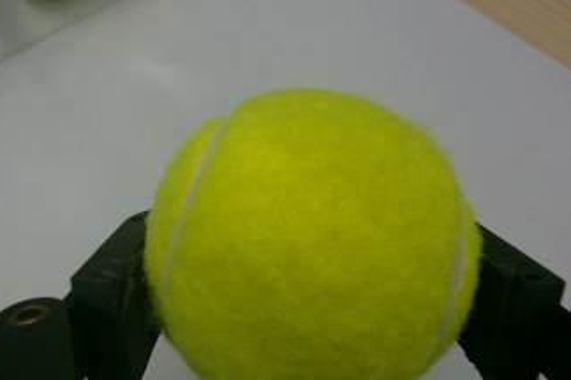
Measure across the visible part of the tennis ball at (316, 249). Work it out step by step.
Physical size ≈ 5.8 cm
Opposite edges: (164, 326), (454, 181)
Apparent size = √((454 - 164)² + (326 - 181)²) = 324 px
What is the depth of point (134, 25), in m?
0.234
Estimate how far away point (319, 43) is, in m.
0.235
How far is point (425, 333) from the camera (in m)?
0.062
